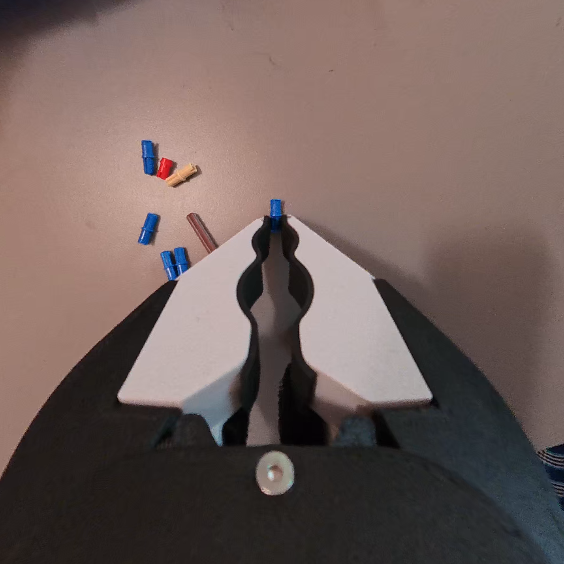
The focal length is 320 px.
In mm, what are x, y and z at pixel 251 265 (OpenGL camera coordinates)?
(-10, 6, -101)

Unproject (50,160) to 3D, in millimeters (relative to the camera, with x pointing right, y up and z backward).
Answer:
(-117, 63, -154)

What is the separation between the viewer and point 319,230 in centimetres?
15.2

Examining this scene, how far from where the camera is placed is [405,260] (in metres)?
0.15

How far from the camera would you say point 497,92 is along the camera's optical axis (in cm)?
13.5

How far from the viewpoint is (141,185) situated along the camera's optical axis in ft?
0.50

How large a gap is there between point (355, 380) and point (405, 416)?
0.036 feet

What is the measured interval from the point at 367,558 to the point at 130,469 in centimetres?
3.6

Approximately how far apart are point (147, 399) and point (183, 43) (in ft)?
0.52

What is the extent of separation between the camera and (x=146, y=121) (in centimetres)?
14.8

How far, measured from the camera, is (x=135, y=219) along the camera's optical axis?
0.16 m

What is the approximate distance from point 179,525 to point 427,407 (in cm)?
4.7

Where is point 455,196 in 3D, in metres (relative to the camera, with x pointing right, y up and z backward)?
(0.080, 0.041, -0.145)

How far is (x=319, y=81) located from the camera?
139 mm

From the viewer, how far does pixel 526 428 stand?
162mm

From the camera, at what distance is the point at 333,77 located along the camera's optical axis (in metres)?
0.14

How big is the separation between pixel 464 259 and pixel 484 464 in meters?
0.11
